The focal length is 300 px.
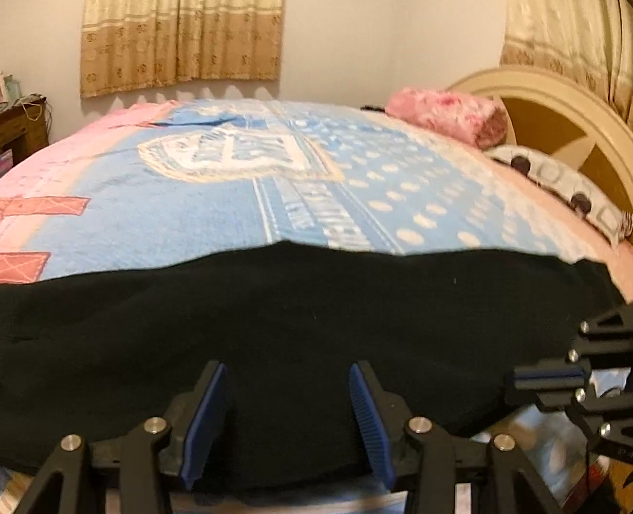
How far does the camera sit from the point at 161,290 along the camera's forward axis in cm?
15.6

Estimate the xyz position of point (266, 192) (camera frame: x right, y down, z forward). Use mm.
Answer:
(-59, -78, 346)

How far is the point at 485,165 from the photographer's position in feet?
2.65

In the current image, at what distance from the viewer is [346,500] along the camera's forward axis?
110 millimetres

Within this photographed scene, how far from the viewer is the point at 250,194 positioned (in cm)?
33.8

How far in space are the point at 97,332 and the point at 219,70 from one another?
2.24m

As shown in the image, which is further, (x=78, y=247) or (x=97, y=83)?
(x=97, y=83)

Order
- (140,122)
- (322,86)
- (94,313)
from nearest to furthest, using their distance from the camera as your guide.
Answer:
(94,313), (140,122), (322,86)

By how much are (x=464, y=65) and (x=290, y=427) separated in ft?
7.04

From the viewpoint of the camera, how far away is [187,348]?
0.444ft

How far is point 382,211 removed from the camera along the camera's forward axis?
0.36 metres

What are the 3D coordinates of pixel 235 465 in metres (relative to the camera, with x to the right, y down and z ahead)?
(-0.032, 0.085, 0.097)

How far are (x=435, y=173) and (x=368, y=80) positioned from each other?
82.12 inches

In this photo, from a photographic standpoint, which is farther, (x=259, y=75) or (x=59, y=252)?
(x=259, y=75)

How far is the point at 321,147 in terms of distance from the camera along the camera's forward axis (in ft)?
1.85

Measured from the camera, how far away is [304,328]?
0.16 meters

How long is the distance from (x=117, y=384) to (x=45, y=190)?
348mm

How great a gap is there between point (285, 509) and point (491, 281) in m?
0.24

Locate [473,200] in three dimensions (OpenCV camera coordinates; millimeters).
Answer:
(277, -105, 467)

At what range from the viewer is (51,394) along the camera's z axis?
0.09 m

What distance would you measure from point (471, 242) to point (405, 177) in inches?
7.78

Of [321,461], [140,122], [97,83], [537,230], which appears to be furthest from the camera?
[97,83]

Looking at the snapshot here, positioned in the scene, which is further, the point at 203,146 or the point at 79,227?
the point at 203,146
